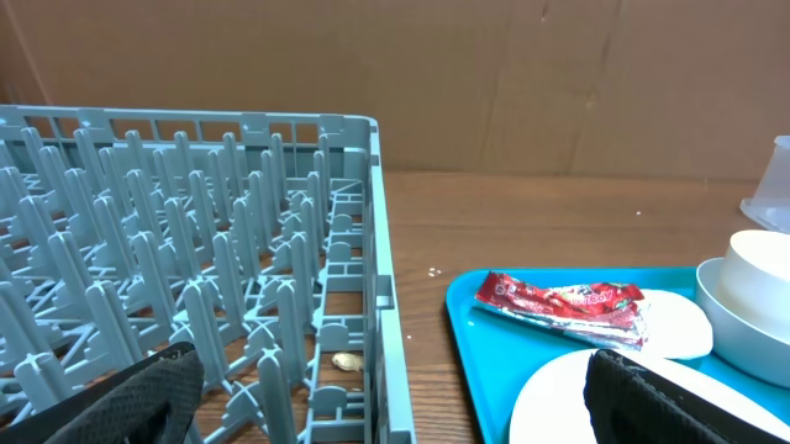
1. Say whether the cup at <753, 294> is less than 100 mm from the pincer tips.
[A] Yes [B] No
B
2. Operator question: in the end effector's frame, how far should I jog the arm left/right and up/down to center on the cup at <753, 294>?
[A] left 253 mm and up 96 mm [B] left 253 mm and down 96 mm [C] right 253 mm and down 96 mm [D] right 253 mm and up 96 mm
C
